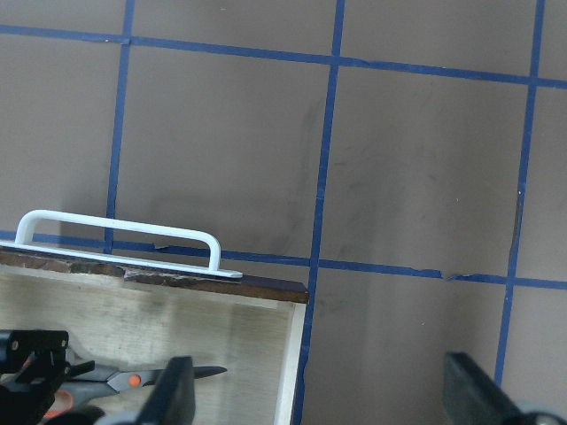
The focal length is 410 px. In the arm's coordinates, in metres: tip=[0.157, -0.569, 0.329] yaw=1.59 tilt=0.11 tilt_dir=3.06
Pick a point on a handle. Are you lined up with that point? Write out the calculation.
Handle: pixel (27, 227)
Where the gripper would land: (299, 292)
Gap right in the image: about -0.222 m
Gap up in the image: about 0.051 m
Image right, in the arm's axes = (cos(yaw), sin(yaw)) = (cos(1.59), sin(1.59)) = (-0.019, 1.000)
Image up, in the arm's axes = (-sin(yaw), cos(yaw)) = (-1.000, -0.019)
Move = gap right * image right + gap up * image up = -0.222 * (-0.019, 1.000) + 0.051 * (-1.000, -0.019) = (-0.047, -0.223) m
Target = tip + move = (0.157, -0.569) + (-0.047, -0.223) = (0.110, -0.792) m
Distance to move = sqrt((-0.047)^2 + (-0.223)^2) = 0.228 m
Lined up (within 0.02 m)? 0.228 >= 0.02, so no
